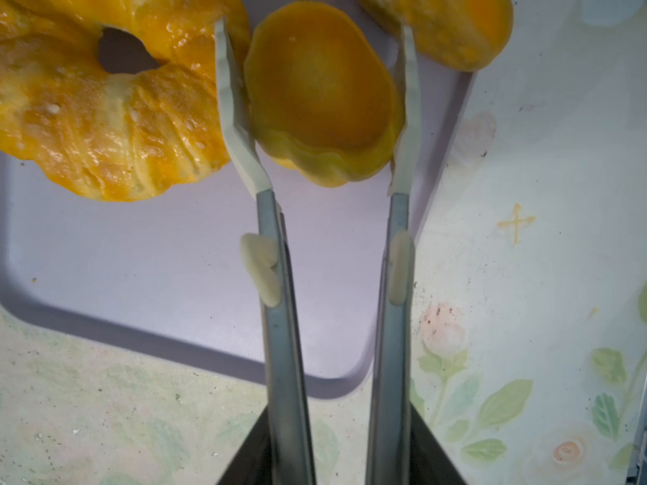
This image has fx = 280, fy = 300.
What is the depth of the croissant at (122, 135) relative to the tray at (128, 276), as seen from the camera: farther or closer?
closer

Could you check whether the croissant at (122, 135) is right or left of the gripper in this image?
left

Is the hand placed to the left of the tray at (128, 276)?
no

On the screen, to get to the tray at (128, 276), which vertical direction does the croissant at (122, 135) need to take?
down

